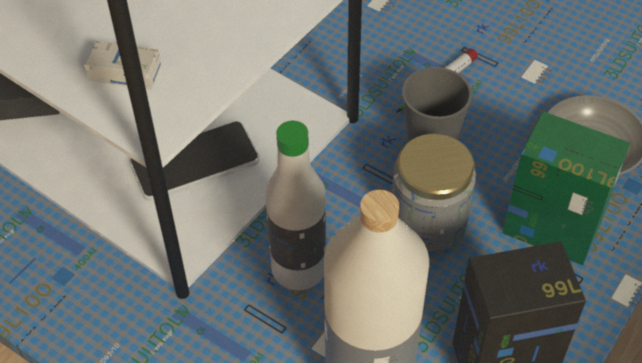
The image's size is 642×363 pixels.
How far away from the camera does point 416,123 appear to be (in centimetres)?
116.8

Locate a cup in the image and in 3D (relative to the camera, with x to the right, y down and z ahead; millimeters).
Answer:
[435,100], at (135, -95, 1224)

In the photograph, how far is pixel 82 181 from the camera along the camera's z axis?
1.21 m

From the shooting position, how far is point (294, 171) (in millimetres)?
979

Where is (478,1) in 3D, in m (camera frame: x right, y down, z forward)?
(0.212, -0.242, 1.392)

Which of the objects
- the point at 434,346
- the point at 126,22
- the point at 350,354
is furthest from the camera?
the point at 434,346

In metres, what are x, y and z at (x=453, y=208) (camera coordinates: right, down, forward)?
(0.138, 0.028, 1.085)

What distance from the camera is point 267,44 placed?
3.412 ft

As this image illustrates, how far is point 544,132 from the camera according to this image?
1.06 meters

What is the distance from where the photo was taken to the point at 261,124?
125.6cm

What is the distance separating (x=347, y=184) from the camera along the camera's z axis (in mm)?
1209

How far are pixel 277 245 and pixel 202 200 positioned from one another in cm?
15.9

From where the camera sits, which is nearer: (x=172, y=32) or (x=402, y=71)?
(x=172, y=32)

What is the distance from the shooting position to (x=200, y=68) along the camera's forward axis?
3.351 ft

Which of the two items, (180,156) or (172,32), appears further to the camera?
(180,156)

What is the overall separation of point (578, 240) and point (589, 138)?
0.389ft

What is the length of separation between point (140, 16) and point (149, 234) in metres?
0.25

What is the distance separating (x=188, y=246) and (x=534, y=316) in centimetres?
40.8
